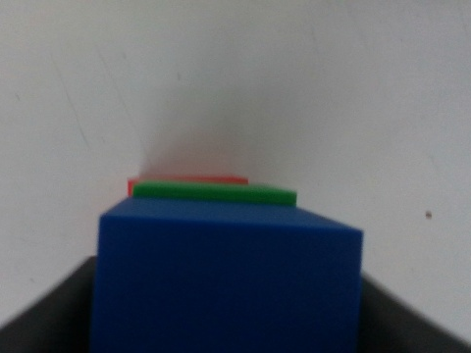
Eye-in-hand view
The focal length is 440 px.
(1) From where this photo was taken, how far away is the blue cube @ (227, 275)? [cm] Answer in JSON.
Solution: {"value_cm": 9.9}
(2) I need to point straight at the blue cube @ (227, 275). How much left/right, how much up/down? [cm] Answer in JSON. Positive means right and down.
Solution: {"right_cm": 0.2, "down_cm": -1.6}
